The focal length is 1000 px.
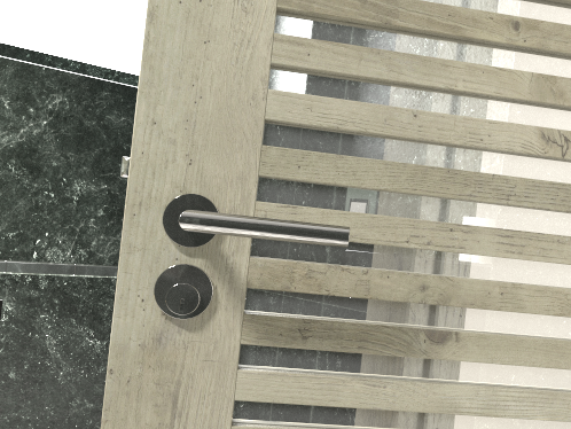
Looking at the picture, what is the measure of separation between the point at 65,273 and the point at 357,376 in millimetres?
1559

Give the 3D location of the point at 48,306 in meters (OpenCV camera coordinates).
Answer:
(-0.56, 0.23, 2.63)

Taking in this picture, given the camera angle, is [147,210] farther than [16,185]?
No

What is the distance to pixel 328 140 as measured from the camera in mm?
1228

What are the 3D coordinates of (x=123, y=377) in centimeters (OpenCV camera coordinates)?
(-18, 19, 120)

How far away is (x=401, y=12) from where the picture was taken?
121cm

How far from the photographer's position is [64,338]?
266 centimetres

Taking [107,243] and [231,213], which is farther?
[107,243]

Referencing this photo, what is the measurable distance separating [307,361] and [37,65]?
5.11ft

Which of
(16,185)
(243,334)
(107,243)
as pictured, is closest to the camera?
(243,334)

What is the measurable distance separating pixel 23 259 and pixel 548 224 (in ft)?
5.37

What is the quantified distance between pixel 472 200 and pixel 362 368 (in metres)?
0.25

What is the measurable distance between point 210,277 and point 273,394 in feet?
0.51

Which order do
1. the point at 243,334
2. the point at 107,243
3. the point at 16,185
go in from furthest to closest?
the point at 107,243
the point at 16,185
the point at 243,334

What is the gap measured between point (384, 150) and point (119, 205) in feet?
5.27

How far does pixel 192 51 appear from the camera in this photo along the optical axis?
1.21 meters

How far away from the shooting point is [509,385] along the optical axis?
1.23 metres

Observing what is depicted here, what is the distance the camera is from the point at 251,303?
1226mm

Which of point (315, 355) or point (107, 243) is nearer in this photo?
point (315, 355)

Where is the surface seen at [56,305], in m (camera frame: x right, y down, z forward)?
(-0.54, 0.22, 2.64)

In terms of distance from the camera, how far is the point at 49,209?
8.58 ft

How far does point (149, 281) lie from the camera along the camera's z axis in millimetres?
1205

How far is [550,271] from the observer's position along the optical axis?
123 cm
